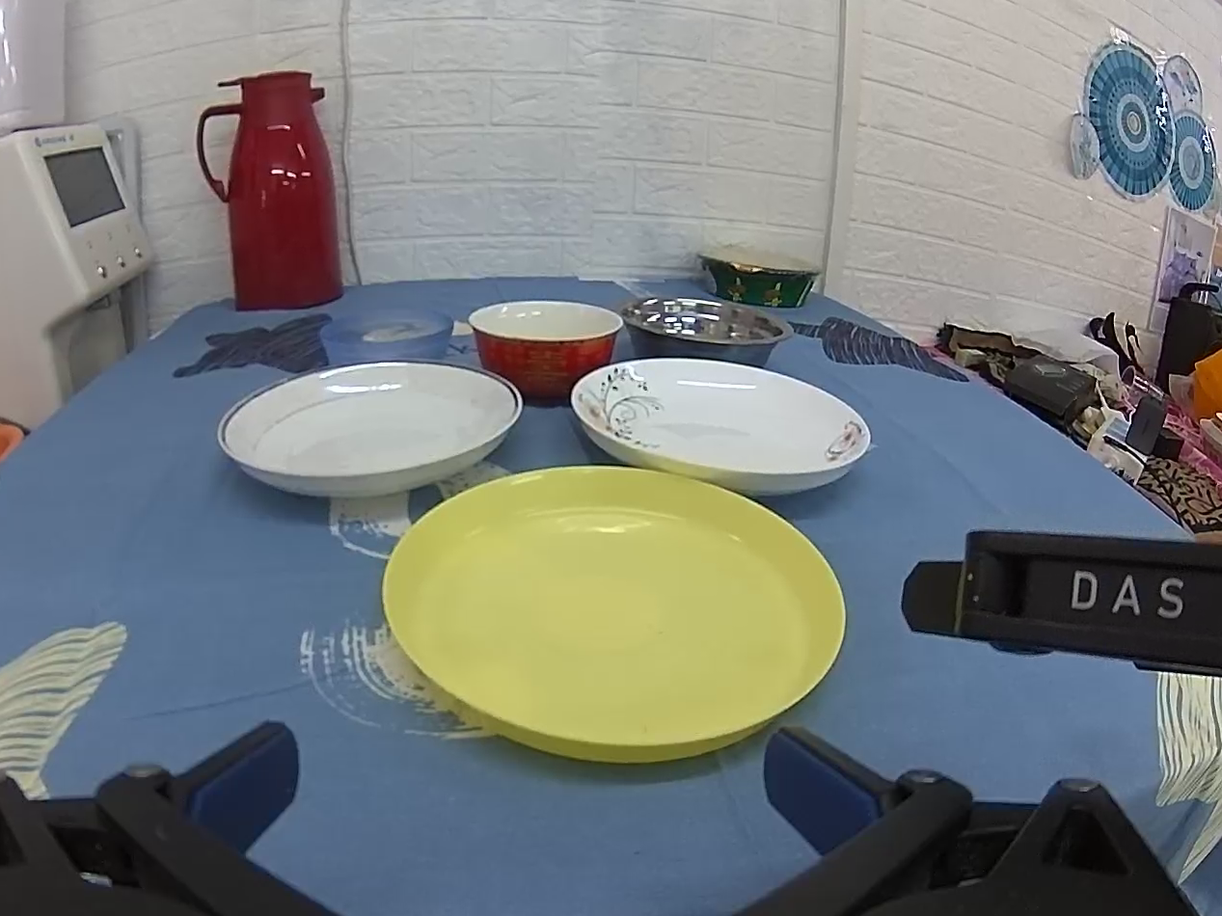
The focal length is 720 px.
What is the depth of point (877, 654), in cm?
27.0
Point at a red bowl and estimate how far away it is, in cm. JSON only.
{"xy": [546, 347], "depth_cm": 44.2}
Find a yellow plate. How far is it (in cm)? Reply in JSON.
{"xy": [613, 606], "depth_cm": 29.3}
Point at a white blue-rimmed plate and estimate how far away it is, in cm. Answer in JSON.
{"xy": [369, 432], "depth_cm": 42.4}
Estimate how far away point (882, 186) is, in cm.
87.2
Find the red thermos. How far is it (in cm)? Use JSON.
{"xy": [283, 191], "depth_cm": 70.7}
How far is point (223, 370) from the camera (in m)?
0.565
